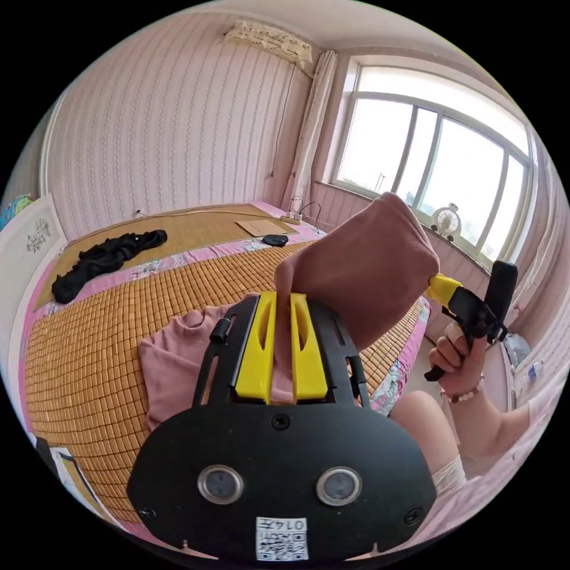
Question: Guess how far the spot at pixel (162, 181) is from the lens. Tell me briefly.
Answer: I'd estimate 99.4 cm.

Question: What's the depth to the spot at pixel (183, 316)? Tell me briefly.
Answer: Close to 42.7 cm.

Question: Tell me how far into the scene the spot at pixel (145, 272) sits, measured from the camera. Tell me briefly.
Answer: Looks like 56.0 cm.

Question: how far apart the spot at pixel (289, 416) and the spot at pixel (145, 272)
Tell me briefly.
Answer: Somewhere around 79.7 cm.

